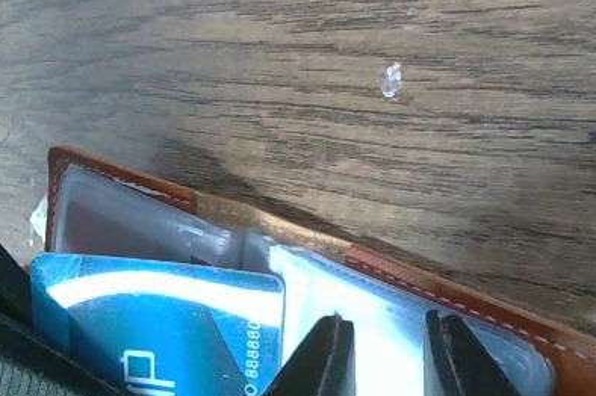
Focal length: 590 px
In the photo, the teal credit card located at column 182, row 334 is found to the left of the gripper.
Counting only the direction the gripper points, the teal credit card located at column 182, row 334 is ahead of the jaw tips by 2 centimetres.
